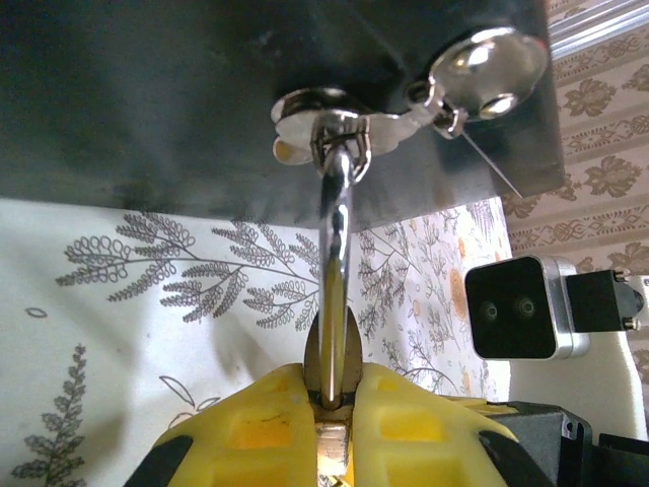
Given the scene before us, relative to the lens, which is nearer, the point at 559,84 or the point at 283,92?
the point at 283,92

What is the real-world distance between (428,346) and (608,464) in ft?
0.355

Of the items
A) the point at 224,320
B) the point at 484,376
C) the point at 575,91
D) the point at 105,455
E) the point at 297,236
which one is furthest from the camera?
the point at 575,91

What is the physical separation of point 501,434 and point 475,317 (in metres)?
0.123

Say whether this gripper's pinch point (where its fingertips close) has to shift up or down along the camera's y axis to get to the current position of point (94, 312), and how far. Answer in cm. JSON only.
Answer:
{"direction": "up", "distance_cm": 2.0}

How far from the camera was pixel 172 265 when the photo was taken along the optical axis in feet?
0.317

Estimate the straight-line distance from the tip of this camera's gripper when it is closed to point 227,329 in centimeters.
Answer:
3.4

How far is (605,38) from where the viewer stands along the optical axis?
0.642 meters

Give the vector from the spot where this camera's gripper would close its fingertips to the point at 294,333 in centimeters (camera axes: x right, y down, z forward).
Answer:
(-1.3, -0.5, 3.6)

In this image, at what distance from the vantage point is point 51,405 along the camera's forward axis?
69 mm

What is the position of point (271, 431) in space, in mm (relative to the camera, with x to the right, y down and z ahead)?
(-10, 35, 73)

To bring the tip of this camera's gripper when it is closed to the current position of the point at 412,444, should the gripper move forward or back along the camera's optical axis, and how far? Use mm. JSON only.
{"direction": "back", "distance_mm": 33}

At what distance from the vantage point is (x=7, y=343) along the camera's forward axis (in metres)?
0.066

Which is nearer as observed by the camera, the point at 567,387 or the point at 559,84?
the point at 567,387

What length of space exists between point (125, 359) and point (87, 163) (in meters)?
0.042

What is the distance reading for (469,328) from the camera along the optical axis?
314mm

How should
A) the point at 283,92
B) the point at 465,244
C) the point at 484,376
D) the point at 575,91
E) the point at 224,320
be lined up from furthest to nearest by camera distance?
1. the point at 575,91
2. the point at 465,244
3. the point at 484,376
4. the point at 224,320
5. the point at 283,92

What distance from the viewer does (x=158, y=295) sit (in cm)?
9.2

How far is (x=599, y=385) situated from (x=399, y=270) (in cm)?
10.1

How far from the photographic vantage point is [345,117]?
0.058 metres

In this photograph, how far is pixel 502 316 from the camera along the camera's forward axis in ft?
0.548

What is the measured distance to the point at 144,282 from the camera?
89mm

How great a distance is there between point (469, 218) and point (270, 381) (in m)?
0.356

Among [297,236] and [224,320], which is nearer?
[224,320]

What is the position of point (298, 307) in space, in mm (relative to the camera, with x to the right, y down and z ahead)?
(-10, 22, 135)

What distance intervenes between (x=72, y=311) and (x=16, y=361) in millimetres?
12

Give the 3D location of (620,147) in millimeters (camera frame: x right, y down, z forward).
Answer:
(453, -150, 606)
